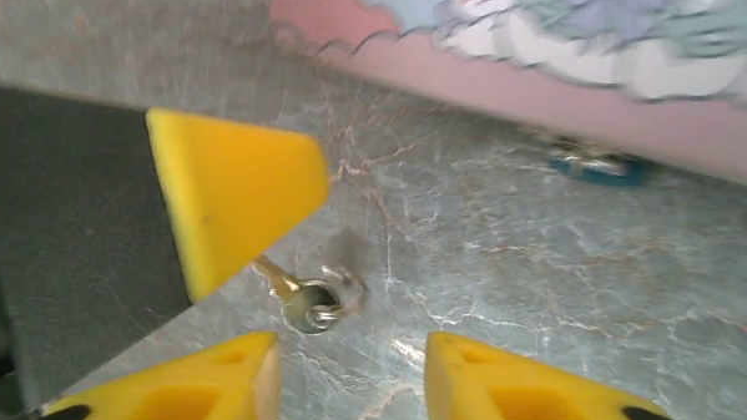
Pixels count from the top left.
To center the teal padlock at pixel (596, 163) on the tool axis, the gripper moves 3.1 inches to the right and 0.2 inches up.
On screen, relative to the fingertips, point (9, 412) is lower.
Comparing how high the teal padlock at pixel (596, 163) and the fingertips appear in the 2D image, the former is higher.
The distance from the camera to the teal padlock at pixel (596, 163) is 6.2 inches.
